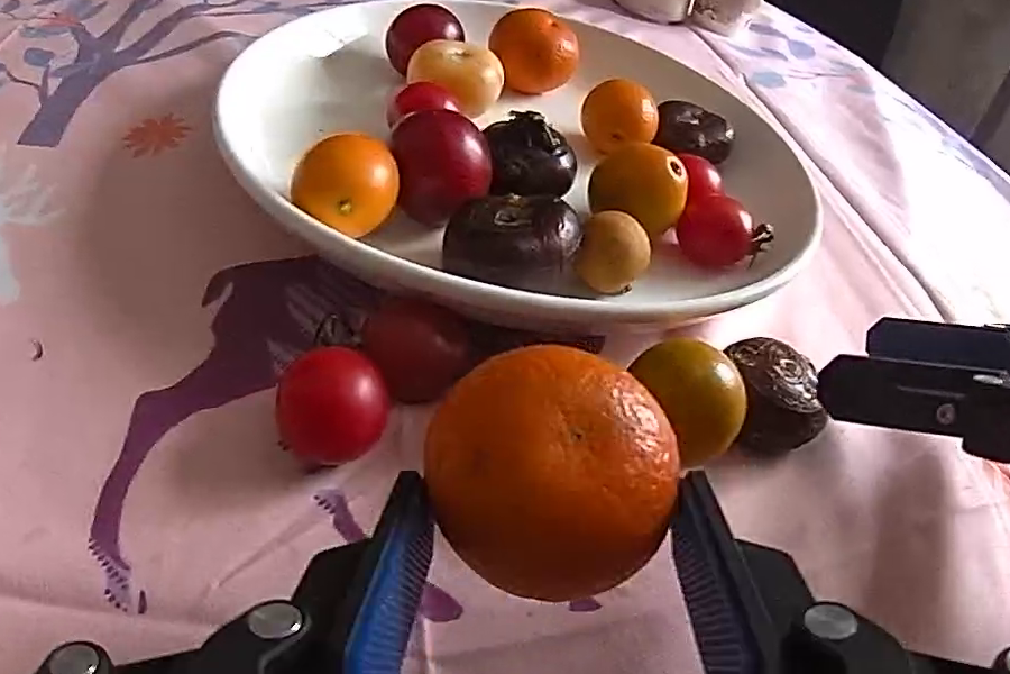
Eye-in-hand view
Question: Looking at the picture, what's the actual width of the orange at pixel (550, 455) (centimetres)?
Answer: 4.2 cm

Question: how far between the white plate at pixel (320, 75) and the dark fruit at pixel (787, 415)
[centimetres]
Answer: 25.2 cm

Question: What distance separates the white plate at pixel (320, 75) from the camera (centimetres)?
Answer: 30.0 cm

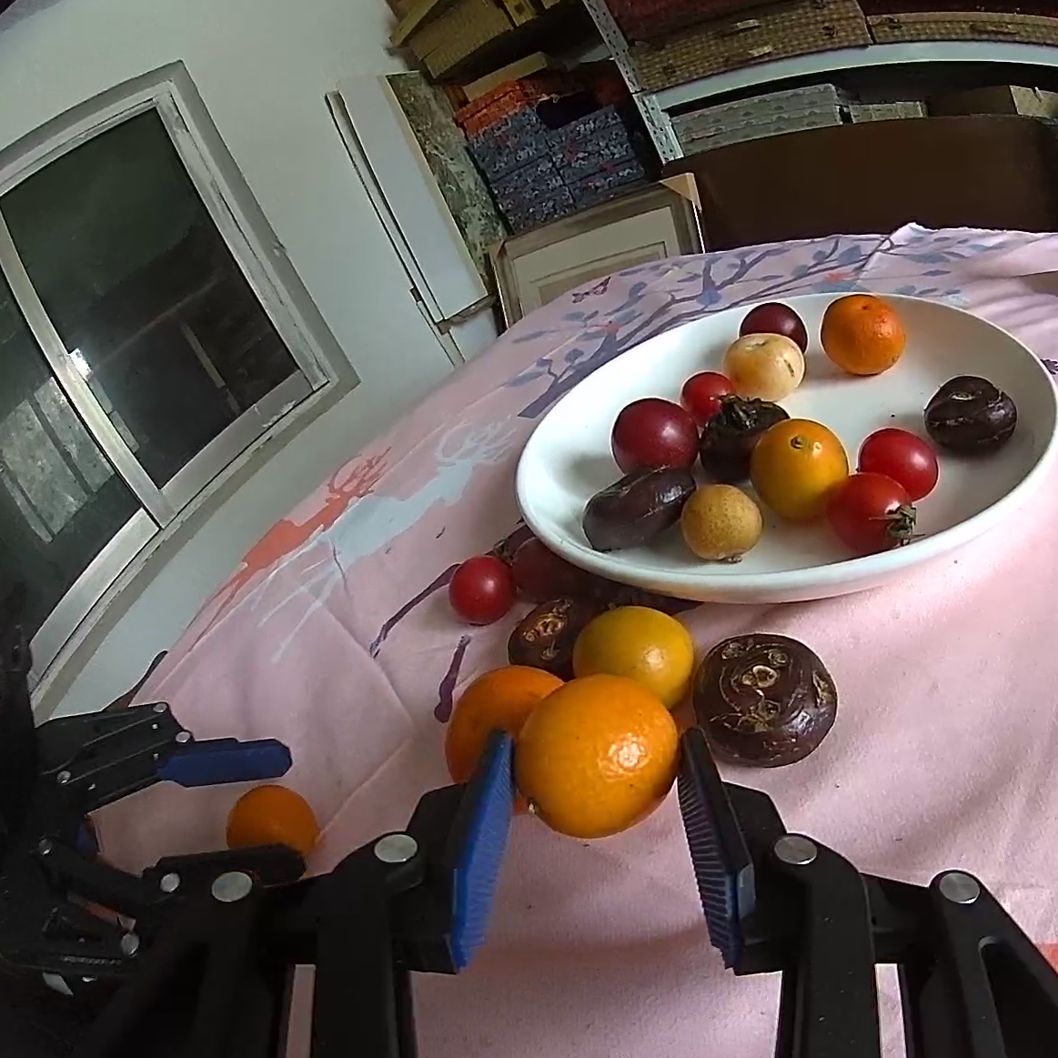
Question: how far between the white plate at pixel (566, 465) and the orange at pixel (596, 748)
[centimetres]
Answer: 19.9 cm

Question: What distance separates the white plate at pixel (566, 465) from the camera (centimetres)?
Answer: 27.9 cm

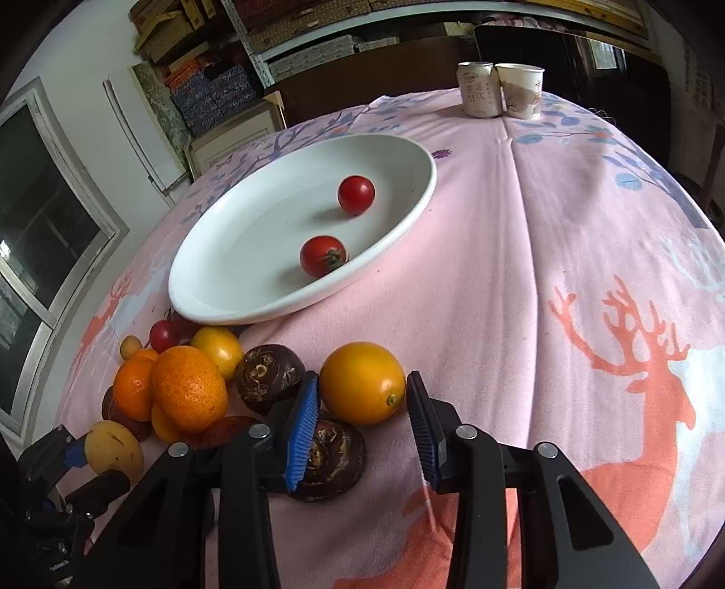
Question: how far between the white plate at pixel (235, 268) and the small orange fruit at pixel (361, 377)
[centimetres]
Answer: 18.4 cm

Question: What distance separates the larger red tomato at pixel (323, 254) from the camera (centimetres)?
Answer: 16.3 cm

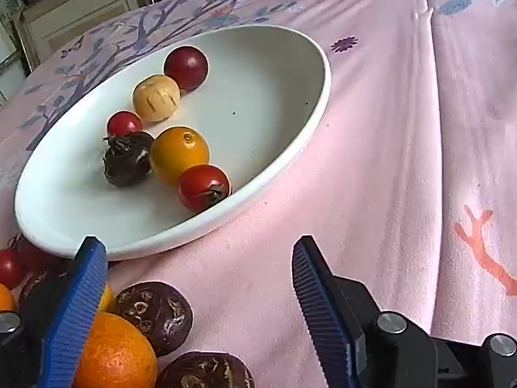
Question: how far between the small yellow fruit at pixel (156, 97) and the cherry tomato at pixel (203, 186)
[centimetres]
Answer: 13.0 cm

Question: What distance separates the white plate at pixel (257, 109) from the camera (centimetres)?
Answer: 29.9 cm

